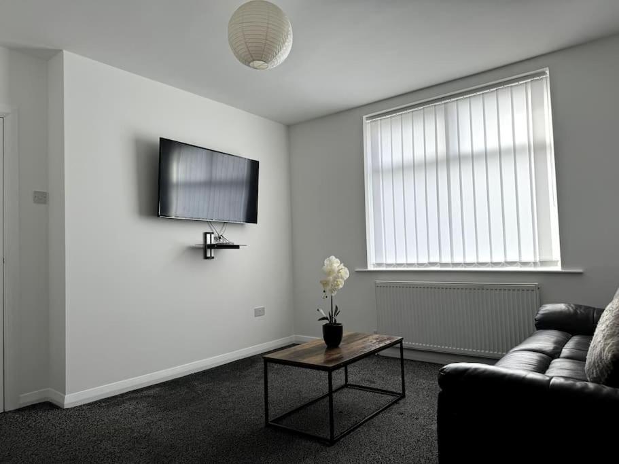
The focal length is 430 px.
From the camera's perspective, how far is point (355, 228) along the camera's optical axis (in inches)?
187

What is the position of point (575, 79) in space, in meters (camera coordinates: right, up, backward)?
(2.15, 1.23, -3.46)

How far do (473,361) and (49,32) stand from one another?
4.31 meters

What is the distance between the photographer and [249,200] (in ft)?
15.2

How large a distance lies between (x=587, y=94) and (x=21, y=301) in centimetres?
466

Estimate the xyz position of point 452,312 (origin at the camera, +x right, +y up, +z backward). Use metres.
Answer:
(1.32, -0.75, -3.96)

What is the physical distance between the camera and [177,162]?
3893mm

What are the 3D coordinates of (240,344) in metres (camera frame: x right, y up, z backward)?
(-0.74, -1.19, -4.55)

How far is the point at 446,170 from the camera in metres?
4.13

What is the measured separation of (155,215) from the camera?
388 centimetres

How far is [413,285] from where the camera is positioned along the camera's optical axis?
4.20 meters

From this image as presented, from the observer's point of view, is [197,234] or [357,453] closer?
[357,453]

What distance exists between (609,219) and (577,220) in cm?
20

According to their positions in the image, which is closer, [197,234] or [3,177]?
[3,177]

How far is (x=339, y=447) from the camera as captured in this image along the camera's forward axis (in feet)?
7.61

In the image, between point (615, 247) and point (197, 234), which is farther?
point (197, 234)

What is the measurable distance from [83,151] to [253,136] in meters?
1.96

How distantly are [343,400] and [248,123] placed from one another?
3.16 metres

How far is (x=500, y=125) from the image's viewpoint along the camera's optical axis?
3.84 metres

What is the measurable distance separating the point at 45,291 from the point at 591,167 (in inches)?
173

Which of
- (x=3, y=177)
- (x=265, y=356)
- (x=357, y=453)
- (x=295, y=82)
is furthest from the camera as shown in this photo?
(x=295, y=82)

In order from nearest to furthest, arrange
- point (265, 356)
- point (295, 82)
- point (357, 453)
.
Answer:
1. point (357, 453)
2. point (265, 356)
3. point (295, 82)

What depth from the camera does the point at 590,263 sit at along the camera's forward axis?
11.0 feet
